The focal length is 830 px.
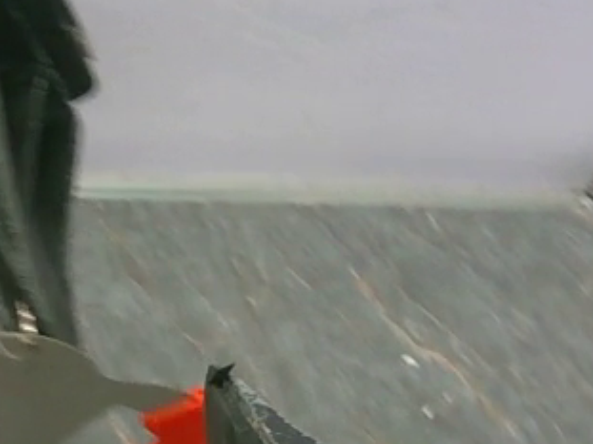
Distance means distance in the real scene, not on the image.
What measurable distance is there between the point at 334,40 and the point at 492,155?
0.781 ft

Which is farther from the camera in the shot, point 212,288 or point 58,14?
point 212,288

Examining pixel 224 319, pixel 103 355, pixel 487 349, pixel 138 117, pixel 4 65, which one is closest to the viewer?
pixel 4 65

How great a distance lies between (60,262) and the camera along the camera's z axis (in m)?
0.206

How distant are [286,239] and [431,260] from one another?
5.05 inches

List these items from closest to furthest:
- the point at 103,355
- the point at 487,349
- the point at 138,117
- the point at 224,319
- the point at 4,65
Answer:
the point at 4,65
the point at 103,355
the point at 224,319
the point at 487,349
the point at 138,117

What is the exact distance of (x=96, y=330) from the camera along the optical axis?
584 millimetres

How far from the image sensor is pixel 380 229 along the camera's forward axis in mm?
768

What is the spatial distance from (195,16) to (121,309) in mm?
261

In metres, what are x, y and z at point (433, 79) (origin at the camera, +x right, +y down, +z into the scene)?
(0.119, -0.130, 0.821)

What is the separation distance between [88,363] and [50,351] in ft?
0.034

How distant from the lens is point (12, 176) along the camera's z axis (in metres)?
0.185

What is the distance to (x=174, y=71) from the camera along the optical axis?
28.91 inches

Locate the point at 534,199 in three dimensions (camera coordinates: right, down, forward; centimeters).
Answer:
(22.3, -2.0, 87.6)

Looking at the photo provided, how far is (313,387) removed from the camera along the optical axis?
1.985 ft

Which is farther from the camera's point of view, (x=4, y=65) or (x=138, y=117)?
(x=138, y=117)

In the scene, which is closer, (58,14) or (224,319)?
(58,14)

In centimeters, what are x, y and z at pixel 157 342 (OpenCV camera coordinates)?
(-10.2, 8.8, 59.4)

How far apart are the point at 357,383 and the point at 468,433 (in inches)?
3.25

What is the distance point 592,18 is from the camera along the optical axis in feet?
2.705

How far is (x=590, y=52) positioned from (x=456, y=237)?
218 mm

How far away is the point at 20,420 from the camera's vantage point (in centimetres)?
19.2

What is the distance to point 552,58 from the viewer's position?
84.4 centimetres
